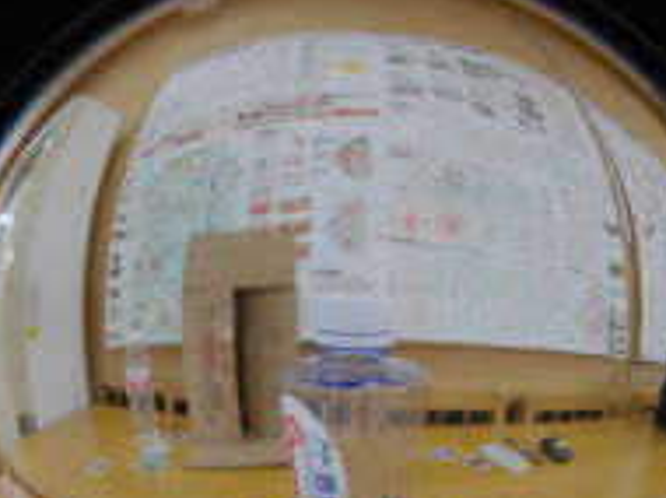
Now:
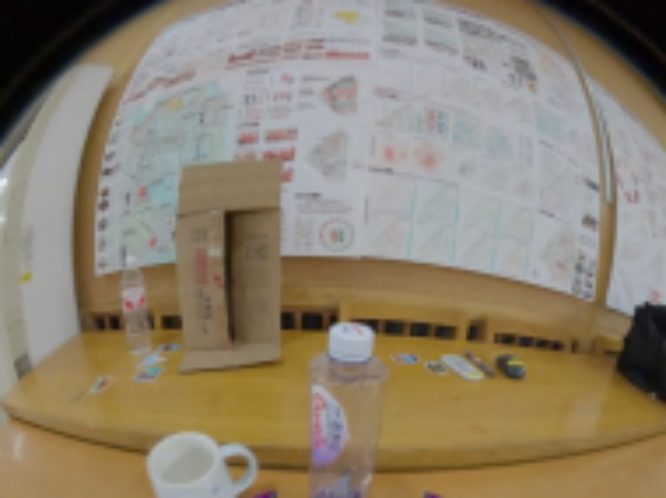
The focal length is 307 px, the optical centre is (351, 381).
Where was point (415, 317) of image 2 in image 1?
[449, 404]
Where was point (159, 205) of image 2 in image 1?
[170, 278]
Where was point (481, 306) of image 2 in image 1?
[519, 384]
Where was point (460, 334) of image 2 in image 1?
[499, 418]
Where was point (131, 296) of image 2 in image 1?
[135, 376]
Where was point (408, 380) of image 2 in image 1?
[447, 480]
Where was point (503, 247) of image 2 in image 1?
[536, 315]
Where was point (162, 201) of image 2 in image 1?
[174, 275]
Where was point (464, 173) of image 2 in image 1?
[489, 237]
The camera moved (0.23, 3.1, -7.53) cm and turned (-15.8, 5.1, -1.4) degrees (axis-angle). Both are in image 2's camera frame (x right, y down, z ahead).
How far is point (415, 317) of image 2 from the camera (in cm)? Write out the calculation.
In image 1: (449, 404)
Lens distortion: small
With the camera's turn undone = (449, 404) rotated by (15.8, -5.1, 1.4) degrees = (421, 321)
Disparity in x = 421 − 415 = 6 px, too small to triangulate
Estimated depth ≈ 80.3 cm
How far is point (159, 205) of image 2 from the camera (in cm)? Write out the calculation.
In image 1: (170, 278)
Lens distortion: too large to triangulate
Estimated depth ≈ 61.5 cm
